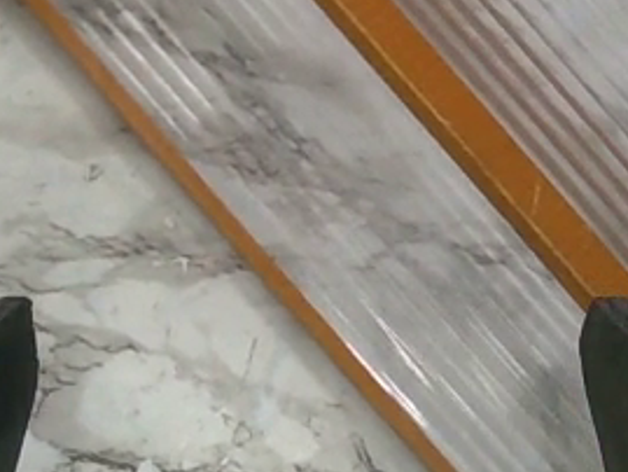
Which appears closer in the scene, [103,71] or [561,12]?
[103,71]

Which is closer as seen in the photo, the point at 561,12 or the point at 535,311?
the point at 535,311

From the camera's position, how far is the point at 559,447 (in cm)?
45.1

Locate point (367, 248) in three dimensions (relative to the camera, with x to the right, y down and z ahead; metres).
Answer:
(0.026, 0.006, 0.449)

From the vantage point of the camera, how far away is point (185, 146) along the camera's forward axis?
438 millimetres

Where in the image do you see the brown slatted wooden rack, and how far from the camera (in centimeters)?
(372,31), 29.6 centimeters

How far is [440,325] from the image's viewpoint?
450 mm

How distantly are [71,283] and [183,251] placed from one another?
51mm

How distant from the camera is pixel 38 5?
1.341 feet

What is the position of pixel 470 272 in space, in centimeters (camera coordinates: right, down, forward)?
(7.9, 1.8, 46.1)

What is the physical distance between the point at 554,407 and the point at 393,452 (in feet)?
0.29

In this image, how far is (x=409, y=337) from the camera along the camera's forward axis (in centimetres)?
44.4

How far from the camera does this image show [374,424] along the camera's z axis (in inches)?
16.93

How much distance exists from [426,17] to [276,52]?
8.7cm

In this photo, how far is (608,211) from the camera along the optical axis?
49.0 centimetres

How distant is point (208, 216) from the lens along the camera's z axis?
0.42m

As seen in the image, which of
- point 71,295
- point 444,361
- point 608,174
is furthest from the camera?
point 608,174

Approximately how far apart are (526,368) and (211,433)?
6.26 inches
